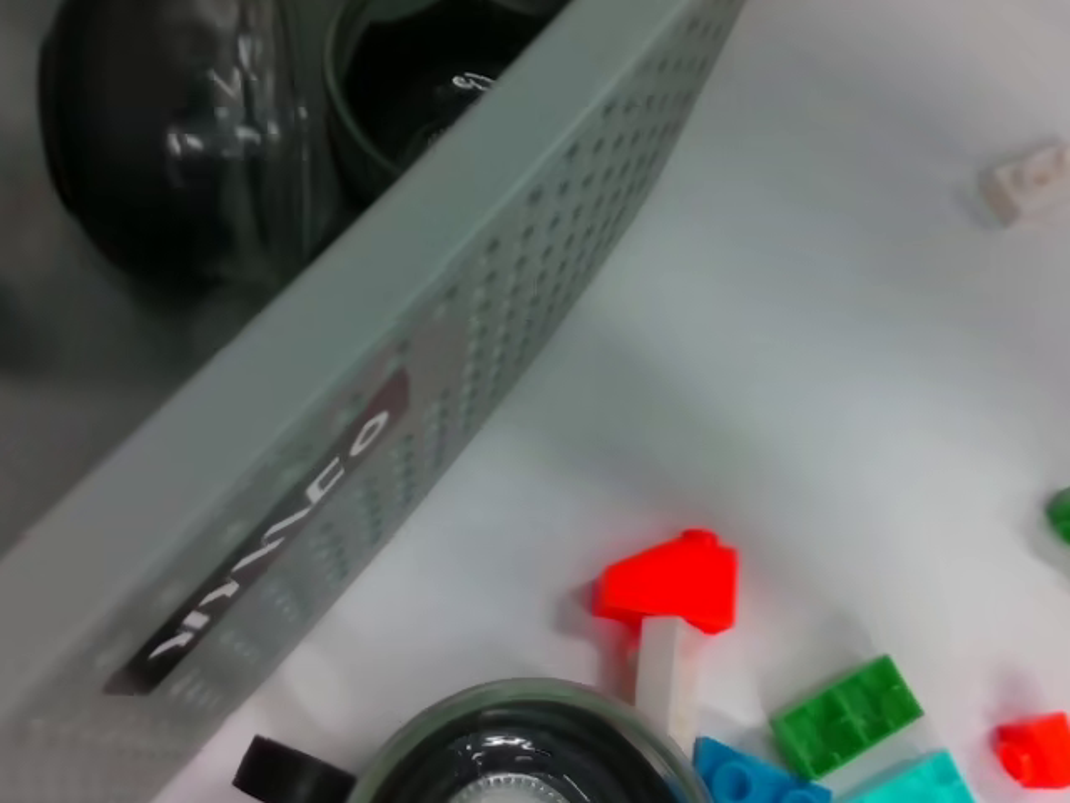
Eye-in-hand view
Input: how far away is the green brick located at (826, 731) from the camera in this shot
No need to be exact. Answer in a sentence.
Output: The z-distance from the camera to the green brick located at (826, 731) is 24 cm.
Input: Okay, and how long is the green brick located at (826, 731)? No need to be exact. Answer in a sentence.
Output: In real life, the green brick located at (826, 731) is about 3 cm long.
